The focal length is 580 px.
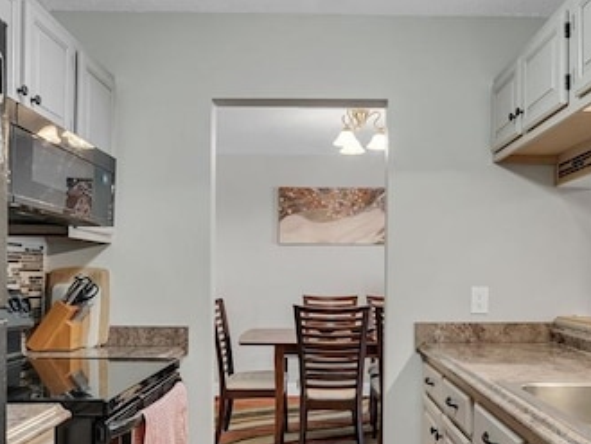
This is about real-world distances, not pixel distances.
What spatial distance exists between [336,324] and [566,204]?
1.53 meters

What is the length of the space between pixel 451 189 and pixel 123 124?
151 centimetres

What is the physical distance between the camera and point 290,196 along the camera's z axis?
224 inches

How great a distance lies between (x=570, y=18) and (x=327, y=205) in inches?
156

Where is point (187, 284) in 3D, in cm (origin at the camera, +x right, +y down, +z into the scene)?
(-47, 29, 262)

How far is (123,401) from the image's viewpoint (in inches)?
62.5

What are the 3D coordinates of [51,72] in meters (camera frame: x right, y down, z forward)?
(-0.85, -0.52, 2.15)

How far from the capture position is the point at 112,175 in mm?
2570

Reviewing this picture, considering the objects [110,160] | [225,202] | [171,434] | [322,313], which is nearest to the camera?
[171,434]

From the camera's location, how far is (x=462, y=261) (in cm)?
258

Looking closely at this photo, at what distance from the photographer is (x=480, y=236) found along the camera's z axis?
2588 millimetres

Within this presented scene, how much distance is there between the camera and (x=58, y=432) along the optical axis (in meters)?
1.47

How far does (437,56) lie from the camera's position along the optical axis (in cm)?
264

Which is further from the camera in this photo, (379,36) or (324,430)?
(324,430)

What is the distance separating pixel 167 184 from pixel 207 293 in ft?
1.72

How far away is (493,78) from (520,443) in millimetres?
1807

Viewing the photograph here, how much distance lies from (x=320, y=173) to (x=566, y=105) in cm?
395

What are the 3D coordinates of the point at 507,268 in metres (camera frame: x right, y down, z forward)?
(0.97, 0.22, 2.57)

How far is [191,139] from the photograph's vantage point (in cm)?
269

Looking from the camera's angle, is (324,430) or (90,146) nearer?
(90,146)

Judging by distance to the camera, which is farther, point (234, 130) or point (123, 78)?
point (234, 130)

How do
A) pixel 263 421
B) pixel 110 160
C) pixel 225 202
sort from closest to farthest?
pixel 110 160
pixel 263 421
pixel 225 202

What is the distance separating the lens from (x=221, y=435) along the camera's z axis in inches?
157
